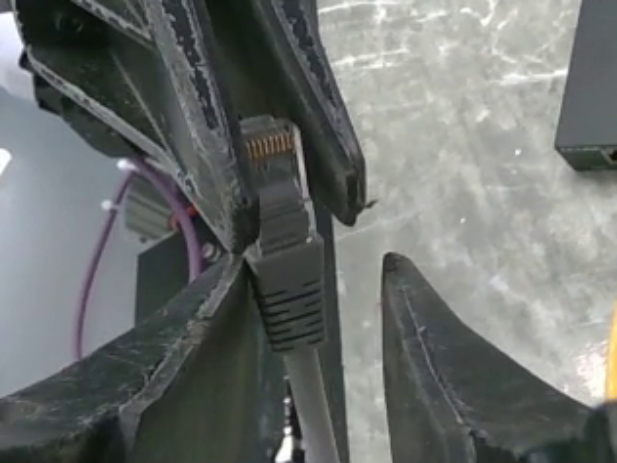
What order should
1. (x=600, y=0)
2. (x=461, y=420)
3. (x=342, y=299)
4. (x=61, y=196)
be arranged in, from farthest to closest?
(x=61, y=196)
(x=342, y=299)
(x=600, y=0)
(x=461, y=420)

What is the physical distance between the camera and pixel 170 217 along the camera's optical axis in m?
0.537

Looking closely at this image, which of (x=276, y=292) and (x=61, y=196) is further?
(x=61, y=196)

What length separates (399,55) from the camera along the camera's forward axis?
46.7 cm

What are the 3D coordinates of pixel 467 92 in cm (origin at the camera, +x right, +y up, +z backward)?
(8.9, 7.7, -42.1)

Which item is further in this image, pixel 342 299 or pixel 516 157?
pixel 342 299

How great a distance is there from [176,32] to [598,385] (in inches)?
10.34

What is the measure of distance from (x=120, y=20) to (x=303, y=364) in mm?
69

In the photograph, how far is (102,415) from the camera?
75 millimetres

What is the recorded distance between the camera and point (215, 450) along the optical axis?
0.346ft

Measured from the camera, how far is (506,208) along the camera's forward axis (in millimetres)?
378

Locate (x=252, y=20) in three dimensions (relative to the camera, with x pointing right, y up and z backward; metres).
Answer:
(-0.009, 0.034, -0.123)

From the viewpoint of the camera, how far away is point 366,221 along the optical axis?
43.4 cm

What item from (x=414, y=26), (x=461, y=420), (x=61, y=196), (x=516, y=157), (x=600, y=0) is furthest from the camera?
(x=61, y=196)

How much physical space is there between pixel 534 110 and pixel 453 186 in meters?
0.057

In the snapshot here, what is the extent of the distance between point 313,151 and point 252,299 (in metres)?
0.030

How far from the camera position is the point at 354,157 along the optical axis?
0.123 metres

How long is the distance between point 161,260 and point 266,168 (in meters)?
0.417

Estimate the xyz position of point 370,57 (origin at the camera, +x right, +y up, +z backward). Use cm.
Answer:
(3.9, 11.1, -48.4)

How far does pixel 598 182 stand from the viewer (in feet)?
1.150

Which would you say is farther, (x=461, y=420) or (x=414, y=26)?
(x=414, y=26)

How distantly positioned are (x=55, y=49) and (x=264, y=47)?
6.2 centimetres

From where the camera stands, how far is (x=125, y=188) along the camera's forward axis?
58.8cm
